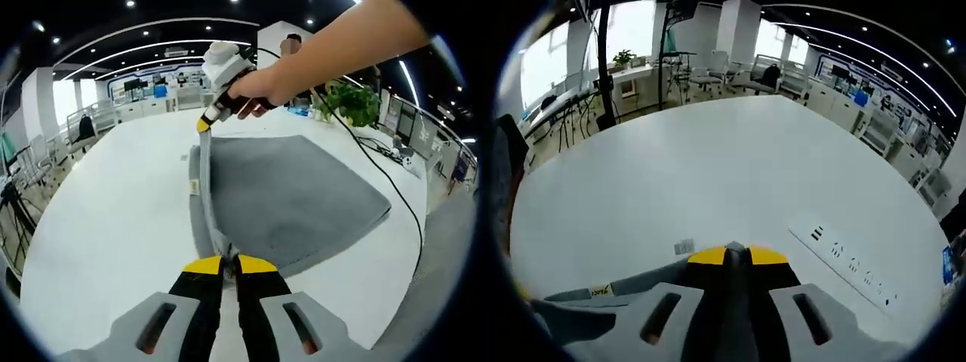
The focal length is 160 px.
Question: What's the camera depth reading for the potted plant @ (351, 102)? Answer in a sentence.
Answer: The distance from the camera to the potted plant @ (351, 102) comes out to 0.572 m.

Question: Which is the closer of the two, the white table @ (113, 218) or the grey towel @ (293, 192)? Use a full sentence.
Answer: Weighing the white table @ (113, 218) against the grey towel @ (293, 192) for camera distance, the nearer is the white table.

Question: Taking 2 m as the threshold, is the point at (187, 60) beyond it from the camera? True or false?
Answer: true

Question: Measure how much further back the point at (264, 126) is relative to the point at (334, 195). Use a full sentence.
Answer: Measured from the camera, the point at (264, 126) sits behind the point at (334, 195) by 0.342 m.

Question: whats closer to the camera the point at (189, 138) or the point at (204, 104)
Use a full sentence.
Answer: Out of the point at (189, 138) and the point at (204, 104), closest to the camera is the point at (189, 138).

